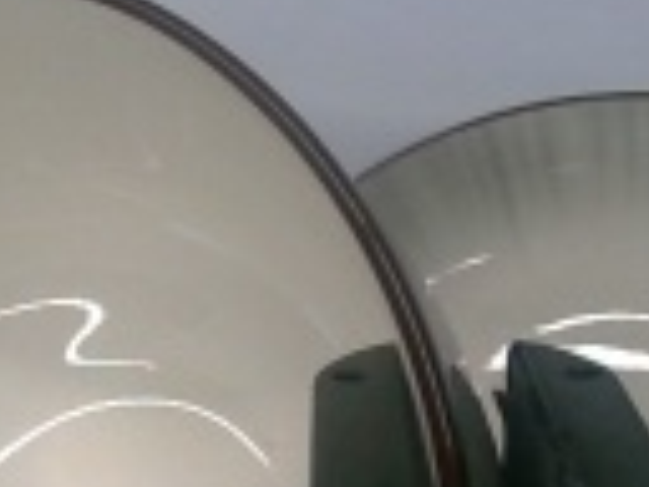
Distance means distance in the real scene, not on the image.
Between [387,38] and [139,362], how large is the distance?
160 mm

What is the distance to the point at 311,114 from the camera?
0.878 ft

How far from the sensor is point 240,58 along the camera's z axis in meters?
0.28

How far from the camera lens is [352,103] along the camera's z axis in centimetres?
26.6

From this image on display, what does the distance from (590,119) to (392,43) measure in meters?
0.07

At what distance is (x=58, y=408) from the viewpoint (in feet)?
0.44

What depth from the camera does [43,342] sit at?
130 mm

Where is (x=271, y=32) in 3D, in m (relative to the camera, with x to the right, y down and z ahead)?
(-0.013, -0.051, 0.279)

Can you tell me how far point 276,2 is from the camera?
282mm

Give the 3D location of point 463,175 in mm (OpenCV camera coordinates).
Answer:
(29, -13, 226)

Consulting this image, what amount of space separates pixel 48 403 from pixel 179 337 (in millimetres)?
23

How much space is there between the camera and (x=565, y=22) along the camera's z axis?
0.26 m

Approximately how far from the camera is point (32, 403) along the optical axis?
0.439 ft

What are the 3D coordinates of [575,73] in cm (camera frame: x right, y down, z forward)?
(5.7, -3.8, 25.4)

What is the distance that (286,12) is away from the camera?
0.920 feet
